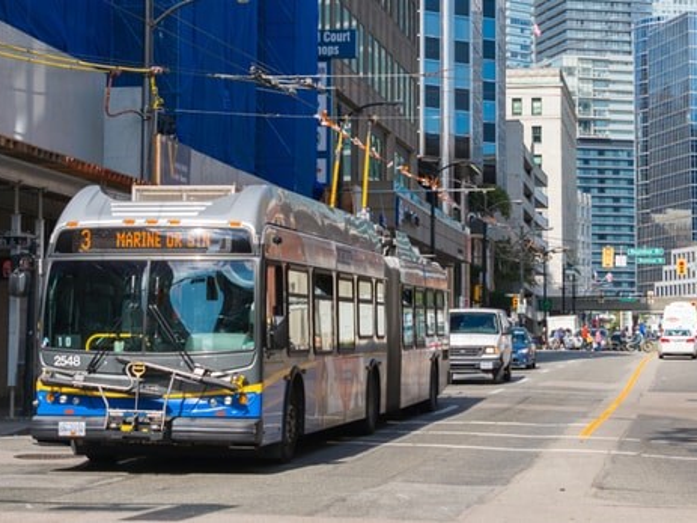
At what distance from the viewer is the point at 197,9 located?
122 feet

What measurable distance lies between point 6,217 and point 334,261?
1240 cm

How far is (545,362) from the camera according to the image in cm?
5896

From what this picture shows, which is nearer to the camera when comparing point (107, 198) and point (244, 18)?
point (107, 198)

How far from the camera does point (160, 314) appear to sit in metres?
14.2

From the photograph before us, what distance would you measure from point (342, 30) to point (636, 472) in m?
38.6

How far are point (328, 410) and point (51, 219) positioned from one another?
14285 mm

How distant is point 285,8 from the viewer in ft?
157

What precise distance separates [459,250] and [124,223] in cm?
6156

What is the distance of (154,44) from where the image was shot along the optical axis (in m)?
34.8

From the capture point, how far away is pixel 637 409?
28374mm

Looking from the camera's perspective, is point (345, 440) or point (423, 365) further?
point (423, 365)

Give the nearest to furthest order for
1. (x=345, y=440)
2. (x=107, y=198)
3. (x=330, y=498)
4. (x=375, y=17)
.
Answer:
(x=330, y=498) → (x=107, y=198) → (x=345, y=440) → (x=375, y=17)

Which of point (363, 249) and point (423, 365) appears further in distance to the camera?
point (423, 365)

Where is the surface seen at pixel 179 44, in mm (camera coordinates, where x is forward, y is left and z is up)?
(35575, 4605, 5921)

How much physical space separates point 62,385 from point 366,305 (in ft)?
22.2

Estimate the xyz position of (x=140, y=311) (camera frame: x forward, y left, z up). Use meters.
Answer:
(14.24, 2.27, -0.54)

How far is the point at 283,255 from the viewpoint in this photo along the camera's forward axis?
15465 millimetres

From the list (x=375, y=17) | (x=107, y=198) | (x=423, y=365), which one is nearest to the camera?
(x=107, y=198)

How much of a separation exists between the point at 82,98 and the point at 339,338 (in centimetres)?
1269

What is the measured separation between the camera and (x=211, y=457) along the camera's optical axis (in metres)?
16.8

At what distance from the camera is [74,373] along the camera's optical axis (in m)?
14.2

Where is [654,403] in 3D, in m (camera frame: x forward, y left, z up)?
(30.56, -7.12, -3.30)
